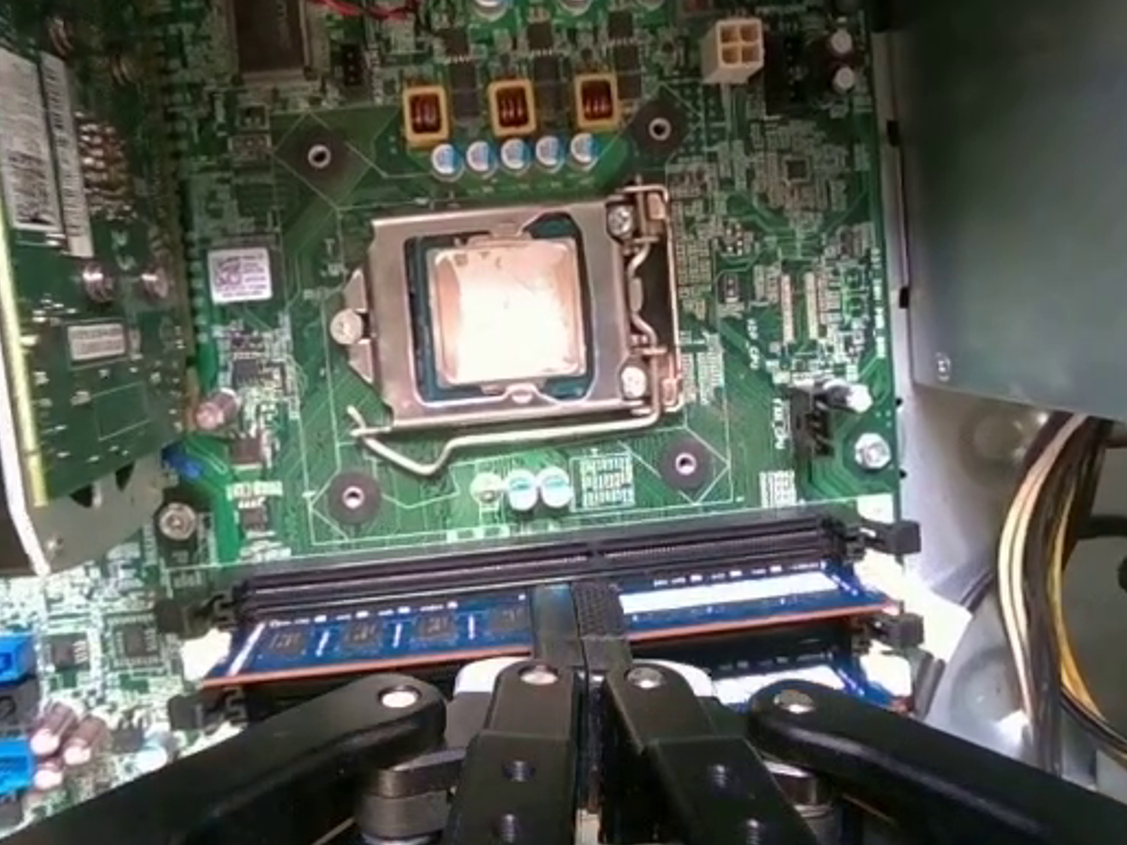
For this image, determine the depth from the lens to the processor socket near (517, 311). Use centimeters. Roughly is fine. Around 19 cm.
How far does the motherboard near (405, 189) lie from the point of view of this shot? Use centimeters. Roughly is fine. Approximately 19 cm.
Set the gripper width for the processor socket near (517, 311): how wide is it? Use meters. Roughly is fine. My estimate is 0.05 m.
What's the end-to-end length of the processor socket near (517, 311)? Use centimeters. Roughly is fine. My estimate is 7 cm.
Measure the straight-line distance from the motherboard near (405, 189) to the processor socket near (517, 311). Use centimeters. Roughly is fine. Straight line: 4 cm.
